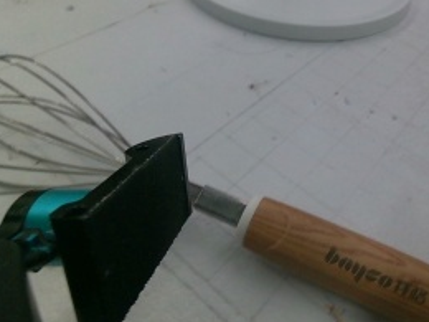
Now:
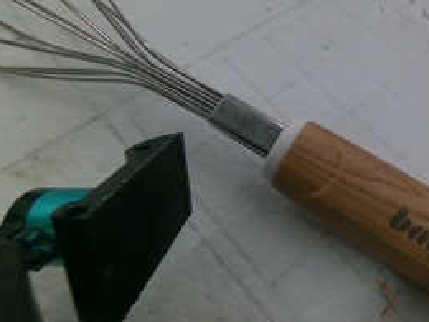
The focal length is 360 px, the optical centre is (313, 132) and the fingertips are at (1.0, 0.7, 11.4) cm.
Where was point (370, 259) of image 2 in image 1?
[321, 290]
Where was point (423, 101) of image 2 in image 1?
[349, 168]
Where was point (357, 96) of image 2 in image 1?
[300, 172]
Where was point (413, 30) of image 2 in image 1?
[338, 115]
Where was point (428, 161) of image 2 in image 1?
[356, 212]
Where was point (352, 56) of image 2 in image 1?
[294, 142]
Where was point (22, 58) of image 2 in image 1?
[41, 179]
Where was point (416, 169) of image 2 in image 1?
[348, 219]
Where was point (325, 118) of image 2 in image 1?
[278, 191]
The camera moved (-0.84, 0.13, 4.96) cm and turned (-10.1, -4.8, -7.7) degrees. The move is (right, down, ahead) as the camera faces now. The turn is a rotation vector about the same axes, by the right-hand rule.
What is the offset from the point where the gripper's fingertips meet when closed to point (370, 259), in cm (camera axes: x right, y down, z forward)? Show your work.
Same point in image 1: (321, 290)
Lens distortion: small
With the camera's turn undone = (321, 290) rotated by (10.1, 4.8, 7.7) degrees = (334, 221)
Parallax in y = 221 − 259 = -38 px
Pixels from centre = 221 − 132 = 89 px
Depth = (focal length × move down − pixels from centre × move ahead) ÷ parallax = (360 × 0.13 − 89 × 4.96) ÷ (-38) = (46.8 − 441.44) ÷ (-38) = -394.64 ÷ (-38) = 10.4 cm
Right of the camera = (x − centre x) × depth ÷ focal length = (370 − 313) × 10.4 ÷ 360 = 1.6 cm
Down from the camera = (y − centre y) × depth ÷ focal length = (259 − 132) × 10.4 ÷ 360 = 3.7 cm
From the fingertips = (right, down, depth) − fingertips = (1.6, 3.7, 10.4) − (1.0, 0.7, 11.4) = (0.6, 3.0, -1.0) cm
If I closed now, would that point be between the fingertips? no
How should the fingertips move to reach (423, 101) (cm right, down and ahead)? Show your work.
Same point in image 1: (349, 168)
Lens distortion: small
With the camera's turn undone = (349, 168) rotated by (10.1, 4.8, 7.7) degrees = (379, 111)
Parallax in x = 379 − 423 = -44 px
Pixels from centre = 379 − 313 = 66 px
Depth = (focal length × move right − pixels from centre × move ahead) ÷ parallax = (360 × (-0.84) − 66 × 4.96) ÷ (-44) = (-302.4 − 327.36) ÷ (-44) = -629.76 ÷ (-44) = 14.3 cm
Right of the camera = (x − centre x) × depth ÷ focal length = (423 − 313) × 14.3 ÷ 360 = 4.4 cm
Down from the camera = (y − centre y) × depth ÷ focal length = (101 − 132) × 14.3 ÷ 360 = -1.2 cm
From the fingertips = (right, down, depth) − fingertips = (4.4, -1.2, 14.3) − (1.0, 0.7, 11.4) = (3.4, -1.9, 2.9) cm
If I closed now, would that point be between the fingertips? no
